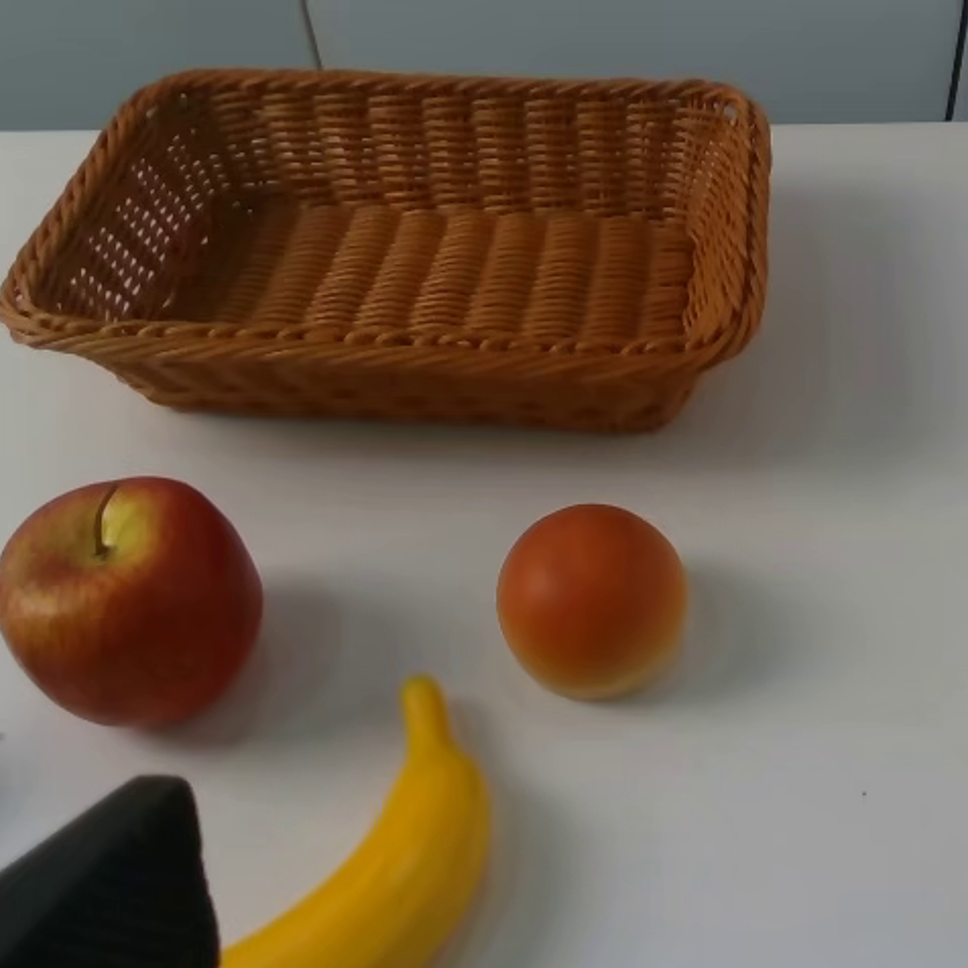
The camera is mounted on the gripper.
max dimension of the basket = 11.7 in
the banana observed depth = 13.7 in
the glossy red apple at column 129, row 590 z distance from camera = 15.0 in
depth at the basket = 24.0 in
